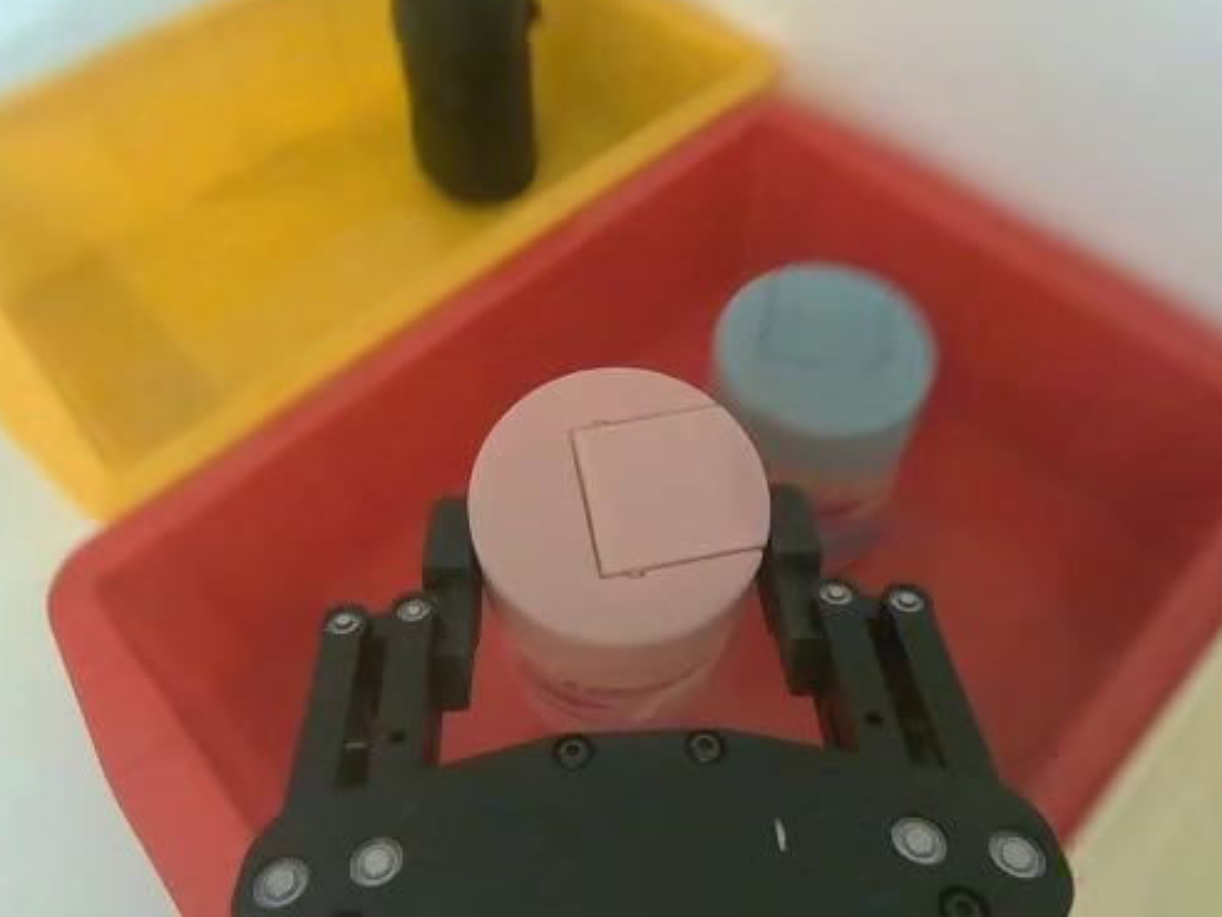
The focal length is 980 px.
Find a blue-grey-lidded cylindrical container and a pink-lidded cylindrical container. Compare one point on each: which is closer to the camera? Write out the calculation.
Blue-grey-lidded cylindrical container: pixel (828, 359), depth: about 21.9 cm
Pink-lidded cylindrical container: pixel (607, 473), depth: about 16.1 cm
Compare the depths: 16.1 < 21.9
Answer: pink-lidded cylindrical container
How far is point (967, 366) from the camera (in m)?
0.285
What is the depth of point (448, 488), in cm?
28.4
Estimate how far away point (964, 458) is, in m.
0.288
